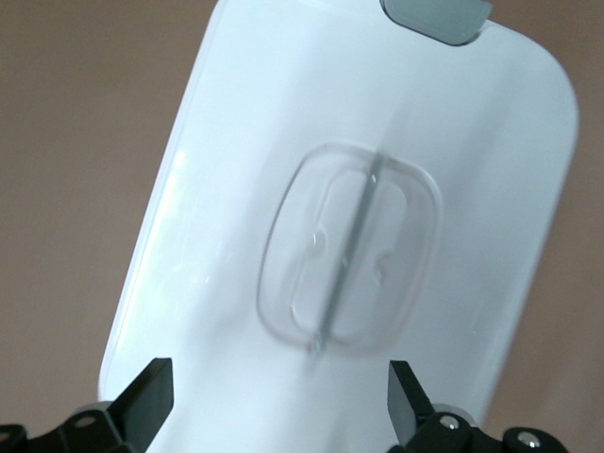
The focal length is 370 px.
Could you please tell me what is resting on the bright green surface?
The surface is actually brown.
For this image, is the point seen at (349, 255) less than 44 centimeters away from the camera?
Yes.
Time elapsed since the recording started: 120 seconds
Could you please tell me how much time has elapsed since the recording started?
120 seconds.
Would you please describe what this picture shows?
A white, rounded rectangular object resembling a container lid, with a recessed panel crossed by a thin grey bar, lies on a brown surface between two black gripper fingers.
